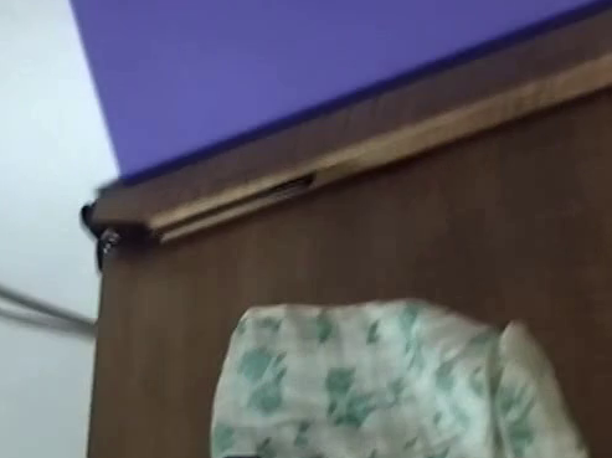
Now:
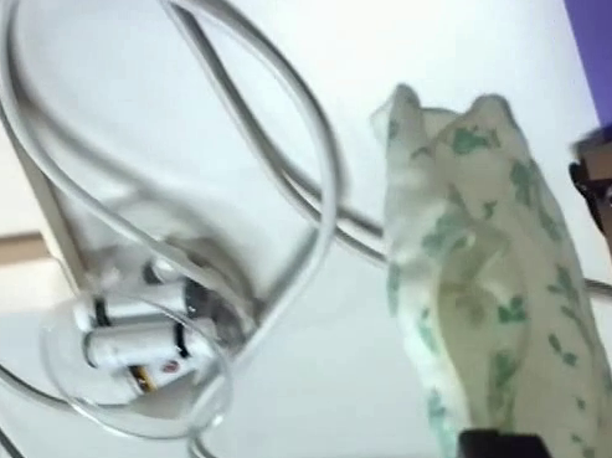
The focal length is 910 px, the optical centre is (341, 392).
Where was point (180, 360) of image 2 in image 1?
out of view
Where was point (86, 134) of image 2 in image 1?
out of view
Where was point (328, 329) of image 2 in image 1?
out of view
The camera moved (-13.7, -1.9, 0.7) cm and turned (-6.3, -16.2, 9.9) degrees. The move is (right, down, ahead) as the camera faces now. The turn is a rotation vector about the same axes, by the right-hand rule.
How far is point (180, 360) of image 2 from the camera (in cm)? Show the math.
In image 1: out of view, so can't triangulate
Depth by eye ~ 56.5 cm
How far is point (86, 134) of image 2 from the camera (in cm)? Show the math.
In image 1: out of view, so can't triangulate
Depth by eye ~ 52.6 cm
